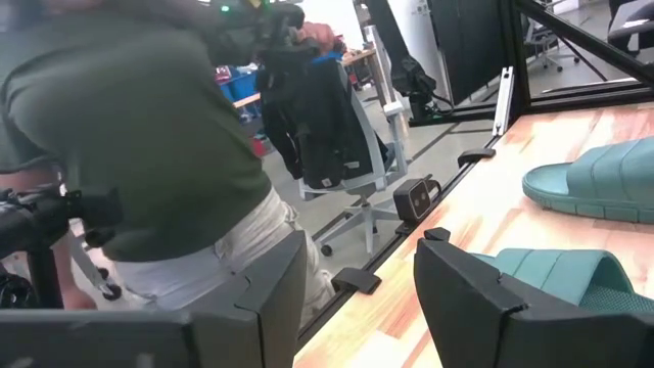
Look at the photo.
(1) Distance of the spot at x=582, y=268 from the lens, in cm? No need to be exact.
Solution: 22 cm
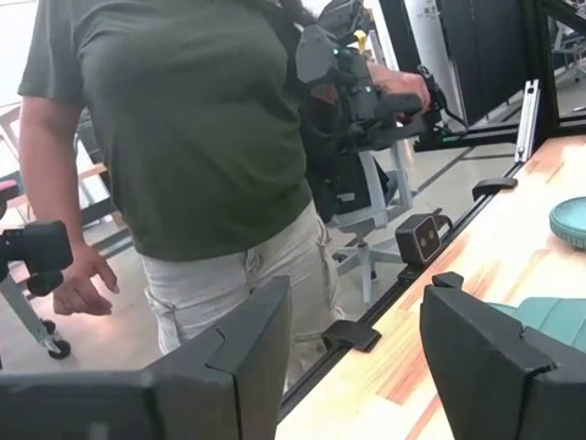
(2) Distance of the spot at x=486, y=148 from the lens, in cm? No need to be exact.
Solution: 80 cm
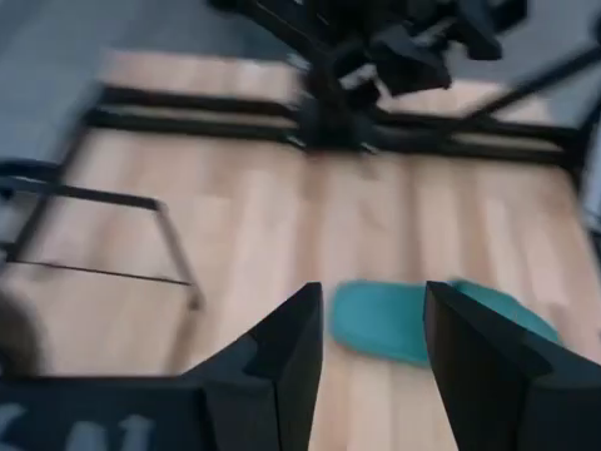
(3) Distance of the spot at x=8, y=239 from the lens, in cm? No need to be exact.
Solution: 50 cm
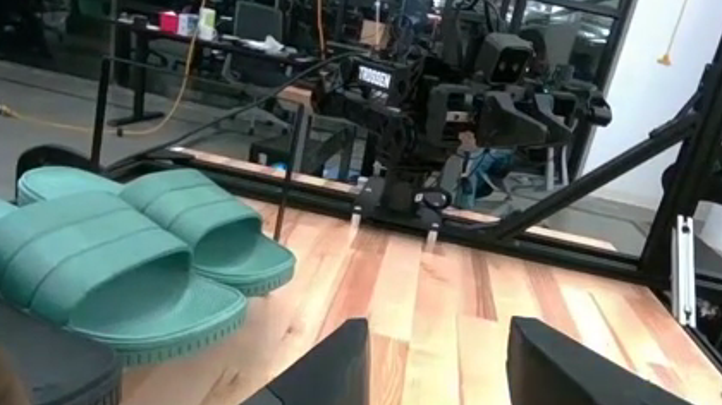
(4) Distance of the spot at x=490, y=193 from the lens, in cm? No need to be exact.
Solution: 383 cm
